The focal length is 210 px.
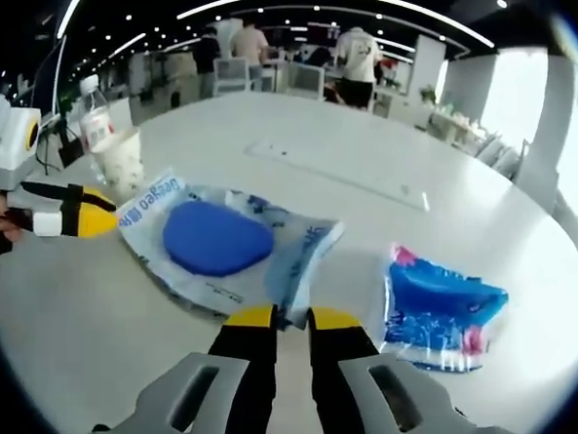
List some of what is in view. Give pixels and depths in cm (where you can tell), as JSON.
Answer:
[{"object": "flush cover plate", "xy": [336, 177], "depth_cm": 28.2}, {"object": "white-and-blue packet", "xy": [302, 245], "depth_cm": 16.7}, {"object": "paper cup", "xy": [120, 162], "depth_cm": 17.1}, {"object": "smaller blue-and-pink packet", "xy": [442, 313], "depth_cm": 11.9}, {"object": "white table", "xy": [83, 318]}, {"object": "clear water bottle", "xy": [95, 118]}]

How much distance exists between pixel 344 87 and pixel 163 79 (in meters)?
4.01

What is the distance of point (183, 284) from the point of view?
0.13m

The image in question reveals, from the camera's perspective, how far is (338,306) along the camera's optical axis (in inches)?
5.60

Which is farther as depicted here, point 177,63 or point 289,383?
point 177,63

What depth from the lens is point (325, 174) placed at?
11.21 inches

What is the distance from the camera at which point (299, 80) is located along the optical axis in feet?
6.24

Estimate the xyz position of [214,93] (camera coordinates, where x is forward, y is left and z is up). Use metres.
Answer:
(2.183, 0.951, 1.580)

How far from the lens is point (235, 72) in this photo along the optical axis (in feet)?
6.63

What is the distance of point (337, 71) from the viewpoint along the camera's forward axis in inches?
80.10

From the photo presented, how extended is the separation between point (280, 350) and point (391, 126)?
0.71 metres

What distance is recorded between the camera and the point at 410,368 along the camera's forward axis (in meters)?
0.04

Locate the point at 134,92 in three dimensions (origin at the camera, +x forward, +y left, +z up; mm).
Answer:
(3036, 3483, 2804)

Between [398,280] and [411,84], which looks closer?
[398,280]

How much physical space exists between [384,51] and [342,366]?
6014 millimetres

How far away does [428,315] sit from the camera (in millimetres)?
123

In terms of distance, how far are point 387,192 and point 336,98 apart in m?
2.19
